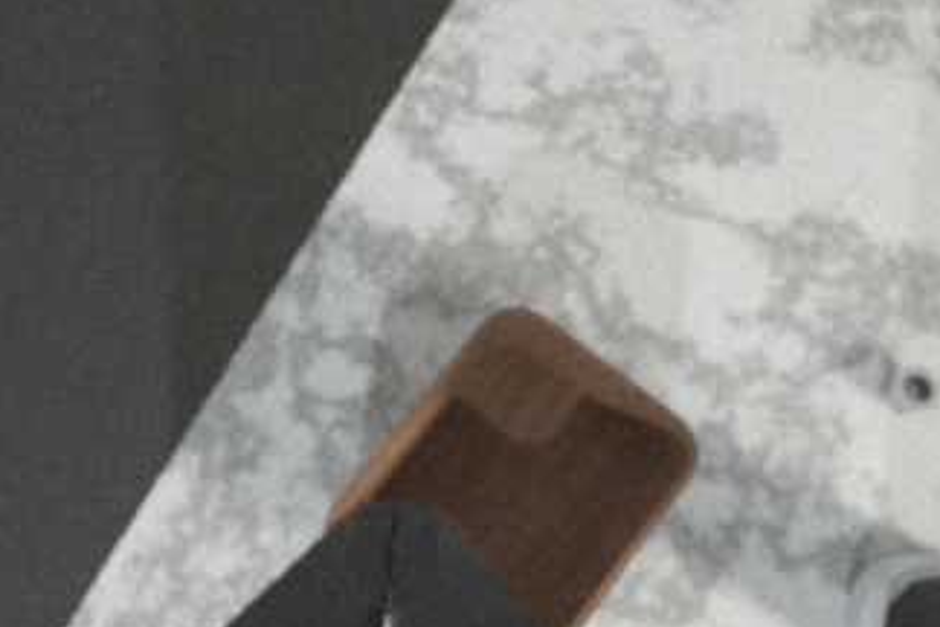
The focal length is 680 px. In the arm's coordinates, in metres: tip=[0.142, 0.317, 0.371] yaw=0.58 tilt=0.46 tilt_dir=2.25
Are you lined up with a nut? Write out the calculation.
Nut: pixel (924, 390)
Going straight down, the gripper lands at: (446, 514)
Gap right in the image: about 0.281 m
Gap up in the image: about 0.072 m
Image right, in the arm's axes = (cos(yaw), sin(yaw)) = (cos(0.58), sin(0.58)) = (0.836, 0.548)
Image up, in the arm's axes = (-sin(yaw), cos(yaw)) = (-0.548, 0.836)
Move = gap right * image right + gap up * image up = 0.281 * (0.836, 0.548) + 0.072 * (-0.548, 0.836) = (0.195, 0.214) m
New position = tip + move = (0.142, 0.317) + (0.195, 0.214) = (0.337, 0.531) m
Length of the move = sqrt(0.195^2 + 0.214^2) = 0.290 m
Lined up (within 0.02 m)? 0.290 >= 0.02, so no
